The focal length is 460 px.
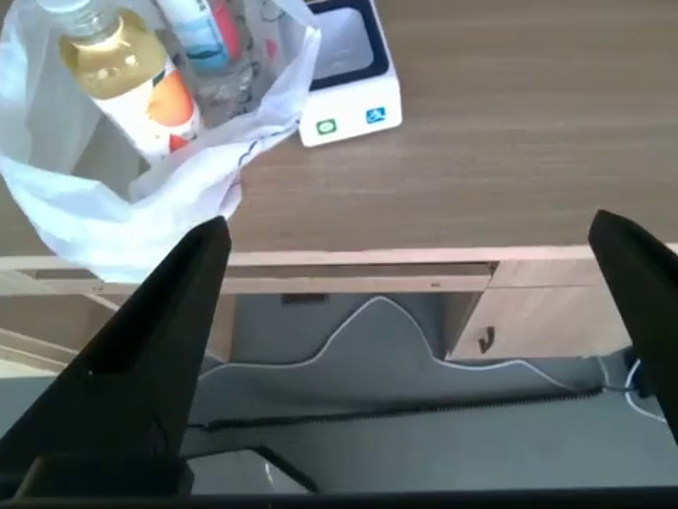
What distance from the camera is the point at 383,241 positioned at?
1.230ft

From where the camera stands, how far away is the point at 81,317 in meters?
1.016

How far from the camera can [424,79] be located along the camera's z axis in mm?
439

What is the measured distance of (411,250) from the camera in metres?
0.371

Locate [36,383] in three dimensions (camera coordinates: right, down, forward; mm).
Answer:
(-729, 313, 1148)

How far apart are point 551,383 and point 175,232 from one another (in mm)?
932

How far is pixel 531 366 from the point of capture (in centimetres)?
101.5

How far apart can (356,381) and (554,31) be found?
81.2 cm

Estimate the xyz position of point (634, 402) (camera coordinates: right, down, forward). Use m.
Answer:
(0.655, 0.327, 0.955)

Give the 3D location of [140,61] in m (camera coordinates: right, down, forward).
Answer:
(-0.127, -0.125, 0.302)

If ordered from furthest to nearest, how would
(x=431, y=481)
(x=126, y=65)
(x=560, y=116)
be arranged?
1. (x=431, y=481)
2. (x=560, y=116)
3. (x=126, y=65)

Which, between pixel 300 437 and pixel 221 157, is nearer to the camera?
pixel 221 157

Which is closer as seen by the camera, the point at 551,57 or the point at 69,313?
the point at 551,57

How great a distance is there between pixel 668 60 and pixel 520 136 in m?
0.178

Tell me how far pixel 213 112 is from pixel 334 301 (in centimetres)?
74.7

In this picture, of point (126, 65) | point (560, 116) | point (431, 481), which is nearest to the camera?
point (126, 65)

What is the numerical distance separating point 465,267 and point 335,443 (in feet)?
2.227

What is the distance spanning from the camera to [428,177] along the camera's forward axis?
39.4cm

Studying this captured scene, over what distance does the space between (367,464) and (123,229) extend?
82.2 centimetres

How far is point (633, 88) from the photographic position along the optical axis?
0.408 meters

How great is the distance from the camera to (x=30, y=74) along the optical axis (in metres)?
0.417

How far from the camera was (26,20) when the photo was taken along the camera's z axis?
1.351 ft

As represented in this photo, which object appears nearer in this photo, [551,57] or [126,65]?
[126,65]
